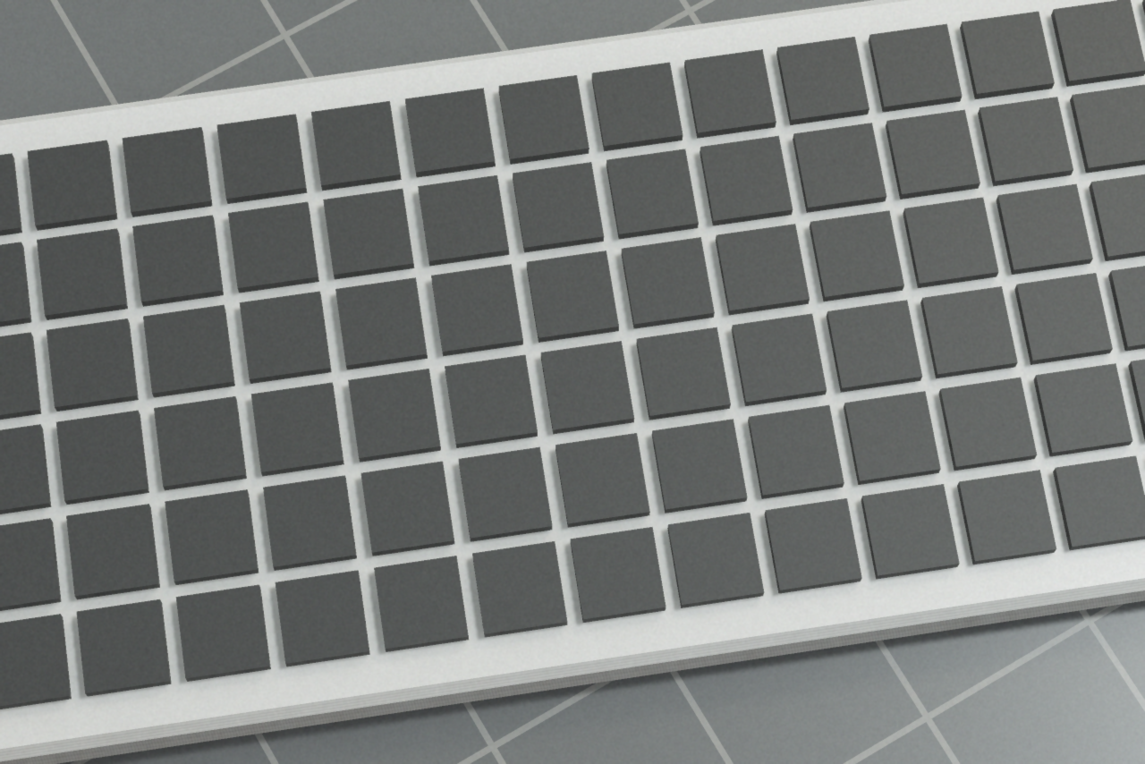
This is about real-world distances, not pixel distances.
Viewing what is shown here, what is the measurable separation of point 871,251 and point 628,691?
0.325 feet

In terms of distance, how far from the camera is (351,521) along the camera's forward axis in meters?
0.573

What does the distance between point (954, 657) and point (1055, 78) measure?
0.393 ft

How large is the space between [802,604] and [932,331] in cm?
6.0

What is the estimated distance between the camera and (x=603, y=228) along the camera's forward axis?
0.592m

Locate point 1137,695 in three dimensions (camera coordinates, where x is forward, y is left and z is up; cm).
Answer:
(57.9, -11.0, -6.1)

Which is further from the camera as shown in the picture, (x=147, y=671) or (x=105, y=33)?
(x=105, y=33)

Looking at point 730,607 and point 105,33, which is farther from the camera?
point 105,33

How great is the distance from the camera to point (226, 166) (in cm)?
59.1

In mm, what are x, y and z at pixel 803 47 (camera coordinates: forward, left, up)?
(600, -47, 68)

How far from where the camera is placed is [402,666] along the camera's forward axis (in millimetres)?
565

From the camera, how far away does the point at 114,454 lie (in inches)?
22.58

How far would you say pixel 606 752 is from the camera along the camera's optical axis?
0.574 m

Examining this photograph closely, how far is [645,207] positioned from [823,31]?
0.054 metres

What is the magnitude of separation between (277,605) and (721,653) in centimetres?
8.5

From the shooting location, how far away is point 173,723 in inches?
22.09

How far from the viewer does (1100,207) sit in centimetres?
59.1

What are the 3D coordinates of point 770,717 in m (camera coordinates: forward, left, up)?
(0.577, -0.038, -0.065)

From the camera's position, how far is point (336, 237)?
1.927ft

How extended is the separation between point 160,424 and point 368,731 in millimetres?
72

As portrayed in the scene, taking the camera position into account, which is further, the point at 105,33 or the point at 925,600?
the point at 105,33
